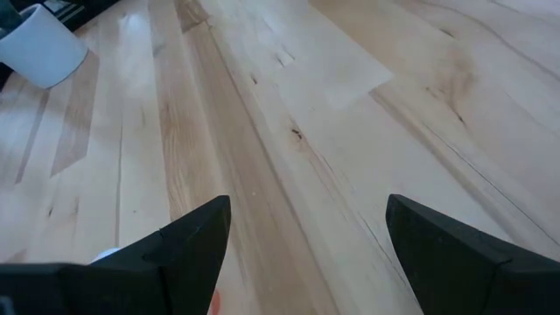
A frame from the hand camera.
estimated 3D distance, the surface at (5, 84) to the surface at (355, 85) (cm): 66
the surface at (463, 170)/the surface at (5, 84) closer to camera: surface at (463, 170)
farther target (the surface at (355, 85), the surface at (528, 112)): surface at (355, 85)
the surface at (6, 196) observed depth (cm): 30
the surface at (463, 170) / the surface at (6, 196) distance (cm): 41
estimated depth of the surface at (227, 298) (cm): 15
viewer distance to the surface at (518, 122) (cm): 14
